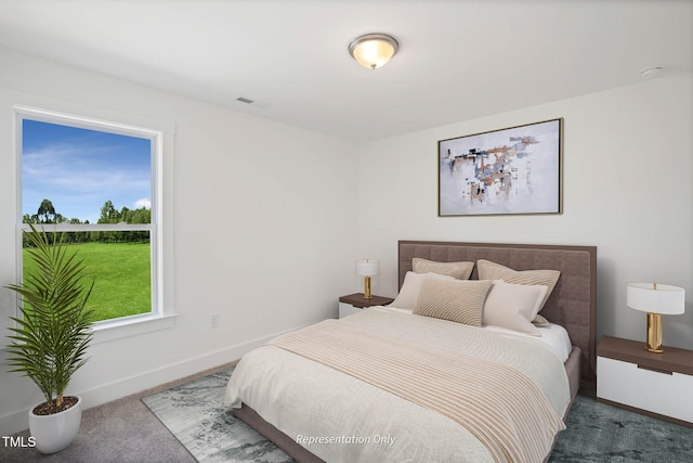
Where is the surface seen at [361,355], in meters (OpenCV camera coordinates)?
(0.09, 0.78, 2.18)

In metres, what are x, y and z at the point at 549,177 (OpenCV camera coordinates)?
(1.88, -0.50, 3.19)

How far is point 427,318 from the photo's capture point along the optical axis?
301 centimetres

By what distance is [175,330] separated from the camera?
299 cm

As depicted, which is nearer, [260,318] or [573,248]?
[573,248]

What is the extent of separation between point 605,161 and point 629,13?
4.69 ft

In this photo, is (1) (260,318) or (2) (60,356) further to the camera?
(1) (260,318)

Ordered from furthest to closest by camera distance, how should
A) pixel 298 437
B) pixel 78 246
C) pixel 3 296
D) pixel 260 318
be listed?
pixel 260 318 → pixel 78 246 → pixel 3 296 → pixel 298 437

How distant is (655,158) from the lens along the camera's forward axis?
2717mm

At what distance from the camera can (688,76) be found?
257cm

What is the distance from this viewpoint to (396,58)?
2.32m

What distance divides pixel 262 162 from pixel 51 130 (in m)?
1.69

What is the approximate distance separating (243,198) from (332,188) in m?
1.31

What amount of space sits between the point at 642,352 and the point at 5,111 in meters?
4.61

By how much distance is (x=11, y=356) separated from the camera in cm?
223

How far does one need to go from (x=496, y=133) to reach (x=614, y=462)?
109 inches

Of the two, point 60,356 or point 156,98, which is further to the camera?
point 156,98

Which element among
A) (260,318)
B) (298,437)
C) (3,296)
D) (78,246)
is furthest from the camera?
(260,318)

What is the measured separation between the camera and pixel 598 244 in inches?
117

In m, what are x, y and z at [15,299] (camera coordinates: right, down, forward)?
(-2.15, 0.44, 2.24)

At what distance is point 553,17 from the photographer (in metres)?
1.87

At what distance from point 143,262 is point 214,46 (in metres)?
1.89

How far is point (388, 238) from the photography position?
4.45 m
